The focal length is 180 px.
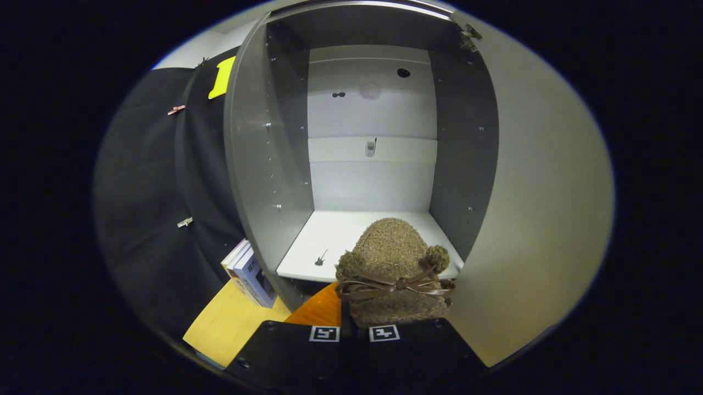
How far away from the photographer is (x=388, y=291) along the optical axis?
0.317ft

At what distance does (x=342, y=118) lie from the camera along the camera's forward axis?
403 mm

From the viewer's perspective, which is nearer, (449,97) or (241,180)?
(241,180)

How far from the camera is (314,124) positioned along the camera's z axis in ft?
1.357

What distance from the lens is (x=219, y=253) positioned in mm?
750

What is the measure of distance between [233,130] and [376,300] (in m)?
0.251

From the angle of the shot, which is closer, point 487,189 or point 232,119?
point 232,119

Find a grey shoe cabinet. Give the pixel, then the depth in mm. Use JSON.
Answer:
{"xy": [263, 165], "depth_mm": 251}

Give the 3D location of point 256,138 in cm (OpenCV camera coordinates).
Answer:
(-14.7, -11.2, 22.0)

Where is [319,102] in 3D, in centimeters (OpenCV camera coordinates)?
(-9.3, -30.3, 38.6)

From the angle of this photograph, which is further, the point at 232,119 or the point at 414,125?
the point at 414,125

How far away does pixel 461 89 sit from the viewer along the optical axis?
0.722 feet

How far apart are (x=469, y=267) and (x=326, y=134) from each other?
17.70 inches

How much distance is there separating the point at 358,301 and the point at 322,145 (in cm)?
42.5

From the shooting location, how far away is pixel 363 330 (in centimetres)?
6.8

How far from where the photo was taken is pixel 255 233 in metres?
0.232

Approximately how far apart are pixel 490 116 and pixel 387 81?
0.995ft

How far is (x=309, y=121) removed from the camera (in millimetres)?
411
